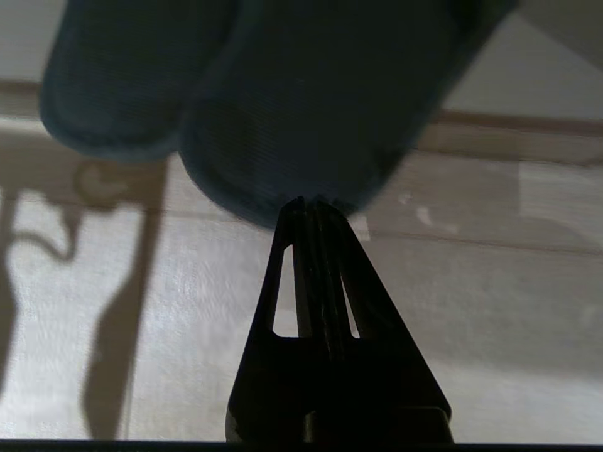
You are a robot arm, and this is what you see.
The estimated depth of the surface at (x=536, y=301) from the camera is 23 cm.
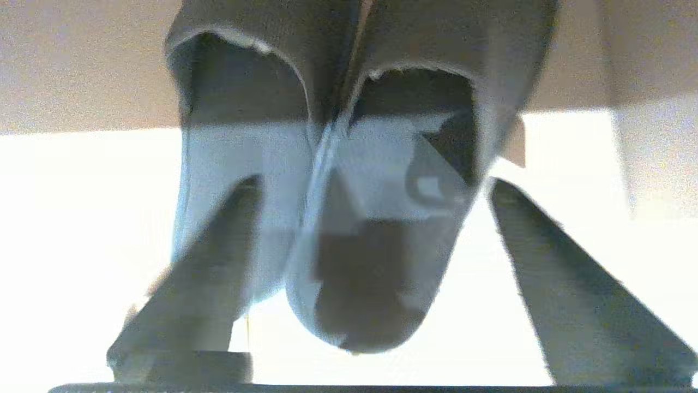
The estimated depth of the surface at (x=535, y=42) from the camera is 19 cm.
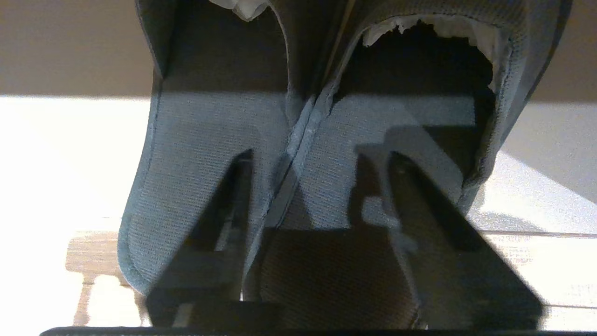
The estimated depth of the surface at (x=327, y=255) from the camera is 14 cm.
